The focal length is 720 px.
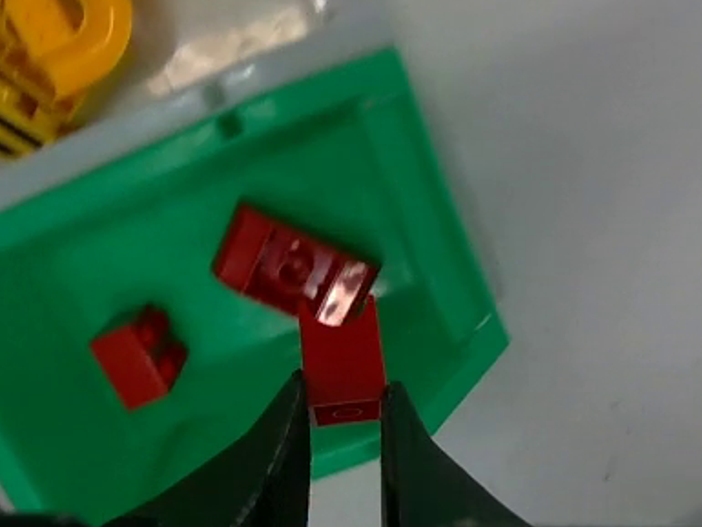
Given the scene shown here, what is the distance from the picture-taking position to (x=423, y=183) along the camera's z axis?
0.246 m

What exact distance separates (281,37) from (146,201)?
0.084m

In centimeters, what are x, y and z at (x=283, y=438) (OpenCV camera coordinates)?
(-1.0, 2.7, 10.7)

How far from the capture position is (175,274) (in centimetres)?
30.0

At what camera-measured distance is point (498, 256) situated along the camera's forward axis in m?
0.300

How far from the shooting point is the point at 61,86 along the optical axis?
9.85 inches

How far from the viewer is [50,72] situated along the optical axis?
0.249 m

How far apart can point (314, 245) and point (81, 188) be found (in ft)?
0.307

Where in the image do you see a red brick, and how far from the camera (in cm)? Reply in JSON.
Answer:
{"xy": [340, 349], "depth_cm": 14.5}

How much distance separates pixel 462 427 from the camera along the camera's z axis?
1.052ft

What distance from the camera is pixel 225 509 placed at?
81 mm

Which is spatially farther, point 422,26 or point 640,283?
point 640,283

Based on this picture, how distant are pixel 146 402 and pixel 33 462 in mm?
53

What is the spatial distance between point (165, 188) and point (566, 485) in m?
0.225

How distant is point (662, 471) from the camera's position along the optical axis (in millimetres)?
325

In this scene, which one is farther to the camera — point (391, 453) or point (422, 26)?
point (422, 26)

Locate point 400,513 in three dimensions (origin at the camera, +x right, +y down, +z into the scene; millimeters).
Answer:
(6, 29, 80)

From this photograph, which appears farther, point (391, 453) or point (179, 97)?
point (179, 97)
